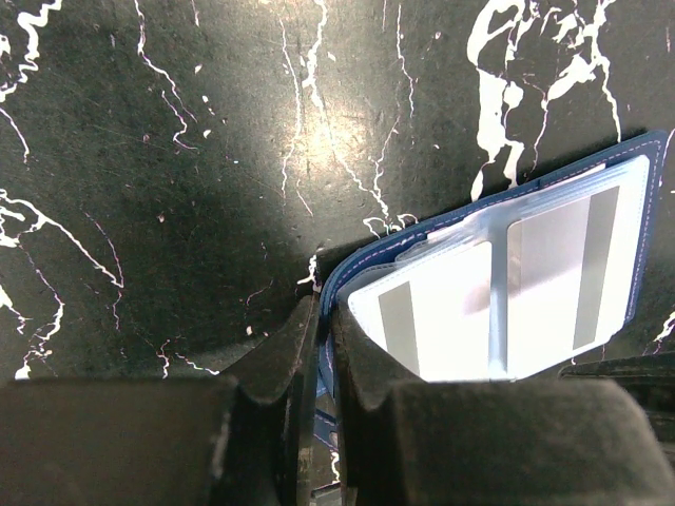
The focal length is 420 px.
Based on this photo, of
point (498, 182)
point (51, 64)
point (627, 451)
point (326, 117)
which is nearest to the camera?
point (627, 451)

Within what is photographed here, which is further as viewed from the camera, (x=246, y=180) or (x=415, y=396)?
(x=246, y=180)

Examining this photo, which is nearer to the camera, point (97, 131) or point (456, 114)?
point (97, 131)

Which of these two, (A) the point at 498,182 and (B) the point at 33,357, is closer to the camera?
(B) the point at 33,357

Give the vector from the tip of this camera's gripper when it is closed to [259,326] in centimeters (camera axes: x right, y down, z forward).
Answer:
(-2.4, 0.7, 0.4)

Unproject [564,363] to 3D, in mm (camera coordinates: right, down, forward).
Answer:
(126, 57, 220)

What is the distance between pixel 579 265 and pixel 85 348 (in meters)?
0.192

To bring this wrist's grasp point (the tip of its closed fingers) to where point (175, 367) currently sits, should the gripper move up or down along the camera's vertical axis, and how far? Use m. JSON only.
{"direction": "down", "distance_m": 0.022}

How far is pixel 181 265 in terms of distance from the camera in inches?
5.23

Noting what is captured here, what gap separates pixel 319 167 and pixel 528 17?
8.0 centimetres

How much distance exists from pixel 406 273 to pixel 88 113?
0.111m

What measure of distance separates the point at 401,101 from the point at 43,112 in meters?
0.098

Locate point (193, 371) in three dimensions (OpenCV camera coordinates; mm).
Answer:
(-51, 43, 155)

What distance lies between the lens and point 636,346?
0.237m

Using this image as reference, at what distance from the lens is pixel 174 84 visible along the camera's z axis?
4.25 inches

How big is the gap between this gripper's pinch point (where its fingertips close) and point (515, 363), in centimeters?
10.2

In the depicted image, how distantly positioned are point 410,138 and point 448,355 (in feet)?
0.310

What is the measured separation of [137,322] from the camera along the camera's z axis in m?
0.138

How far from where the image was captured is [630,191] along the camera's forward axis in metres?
0.164

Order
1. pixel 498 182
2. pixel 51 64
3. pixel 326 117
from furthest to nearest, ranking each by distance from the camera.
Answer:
pixel 498 182, pixel 326 117, pixel 51 64

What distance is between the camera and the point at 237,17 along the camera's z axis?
105 millimetres

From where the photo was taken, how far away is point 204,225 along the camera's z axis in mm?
129

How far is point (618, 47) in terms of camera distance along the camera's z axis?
14.1 cm

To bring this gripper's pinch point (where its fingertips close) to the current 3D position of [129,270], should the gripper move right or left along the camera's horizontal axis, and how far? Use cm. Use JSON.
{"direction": "left", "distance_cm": 6.1}

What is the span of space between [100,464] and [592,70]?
175mm

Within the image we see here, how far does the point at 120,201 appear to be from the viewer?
0.388 ft

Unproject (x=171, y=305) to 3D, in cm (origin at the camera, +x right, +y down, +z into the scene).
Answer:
(-5.3, 1.7, 13.8)
